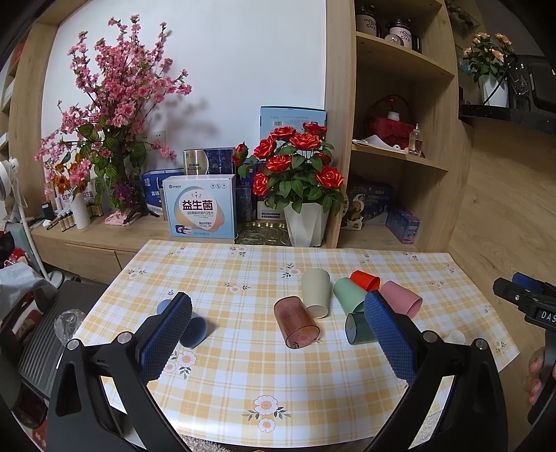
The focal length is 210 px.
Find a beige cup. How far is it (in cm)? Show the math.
Location: (315, 292)
Edges: (301, 293), (331, 293)
Apparent size = 331 - 301 = 30 px
Actual size ~ 6.9 cm
Depth = focal length * actual size / apparent size = 210 * 6.9 / 30 = 48.3 cm
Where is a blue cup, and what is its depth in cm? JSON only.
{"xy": [195, 329], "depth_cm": 38.3}
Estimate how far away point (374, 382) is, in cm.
29.4
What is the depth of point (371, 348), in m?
0.368
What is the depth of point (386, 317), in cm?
8.3
